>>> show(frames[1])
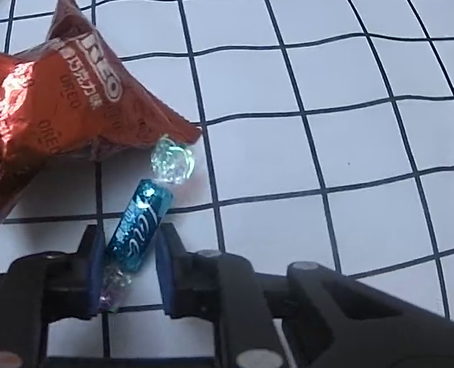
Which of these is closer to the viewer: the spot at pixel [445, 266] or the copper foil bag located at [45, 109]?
copper foil bag located at [45, 109]
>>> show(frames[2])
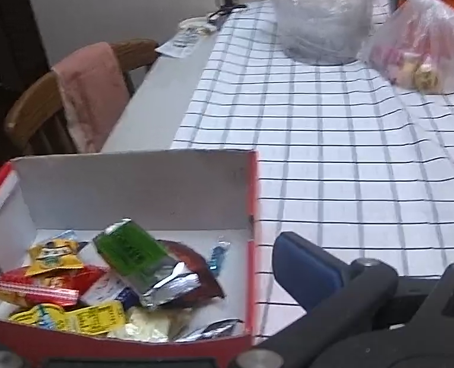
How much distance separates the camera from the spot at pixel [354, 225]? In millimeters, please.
487
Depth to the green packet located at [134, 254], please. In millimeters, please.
386
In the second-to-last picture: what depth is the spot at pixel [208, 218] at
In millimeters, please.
178
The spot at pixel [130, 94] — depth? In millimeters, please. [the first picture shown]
156
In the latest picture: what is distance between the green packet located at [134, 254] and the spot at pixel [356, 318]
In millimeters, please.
328
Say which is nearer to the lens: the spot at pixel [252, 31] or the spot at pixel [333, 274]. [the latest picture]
spot at pixel [333, 274]
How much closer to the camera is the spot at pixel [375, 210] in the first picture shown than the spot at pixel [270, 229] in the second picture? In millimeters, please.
311
